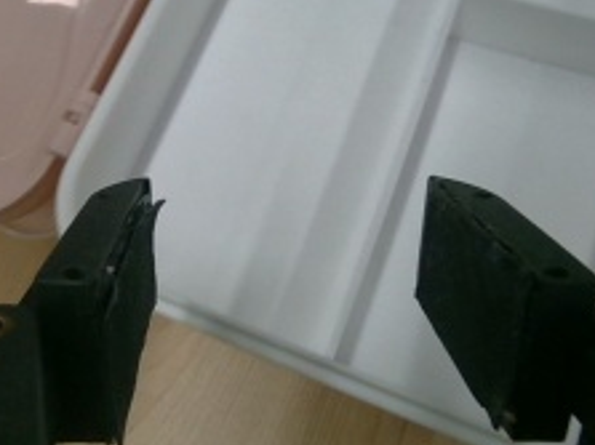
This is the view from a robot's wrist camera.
Query: point column 124, row 11 vs point column 161, row 339, which is further away
Result: Point column 161, row 339.
Query: nearer the camera? point column 569, row 305 or point column 156, row 155
Result: Point column 569, row 305.
Query: please estimate depth for point column 380, row 363
Result: 16.5 centimetres.
